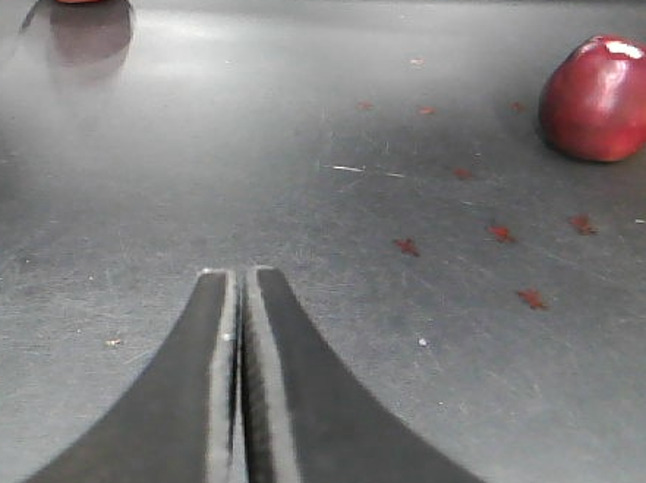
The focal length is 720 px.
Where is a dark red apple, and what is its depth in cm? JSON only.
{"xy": [604, 95], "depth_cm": 48.8}
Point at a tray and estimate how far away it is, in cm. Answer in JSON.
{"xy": [0, 208], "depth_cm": 46.7}
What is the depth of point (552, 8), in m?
0.736
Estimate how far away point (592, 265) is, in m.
0.445
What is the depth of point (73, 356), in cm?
37.7
